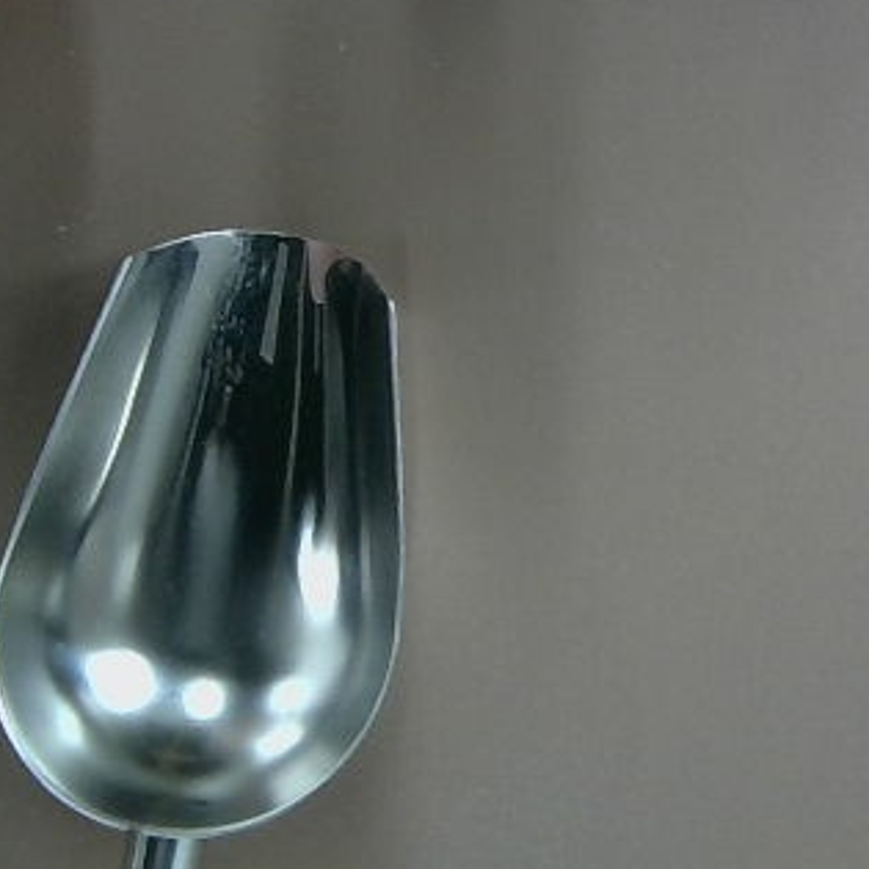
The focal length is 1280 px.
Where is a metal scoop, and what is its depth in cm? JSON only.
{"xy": [191, 616], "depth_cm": 32.0}
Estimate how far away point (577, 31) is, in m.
0.348
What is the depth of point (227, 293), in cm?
33.1
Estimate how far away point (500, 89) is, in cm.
34.8
